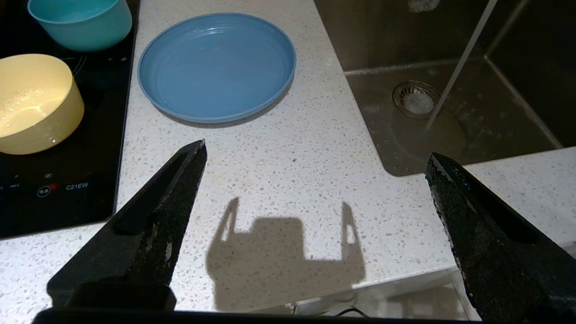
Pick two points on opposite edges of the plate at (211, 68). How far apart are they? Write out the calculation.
Physical size ≈ 19.7 cm
Edges: (137, 68), (294, 68)
Size in the image = 294 - 137 = 157 px
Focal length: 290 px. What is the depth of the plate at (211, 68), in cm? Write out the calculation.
Depth = focal length × physical size / size in the image = 290 × 19.7 / 157 = 36.4 cm
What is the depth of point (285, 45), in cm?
40.1
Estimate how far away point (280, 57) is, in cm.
40.2
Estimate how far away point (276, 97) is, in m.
0.351
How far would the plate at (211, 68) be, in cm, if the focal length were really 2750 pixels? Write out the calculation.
Depth = focal length × physical size / size in the image = 2750 × 19.7 / 157 = 345.1 cm
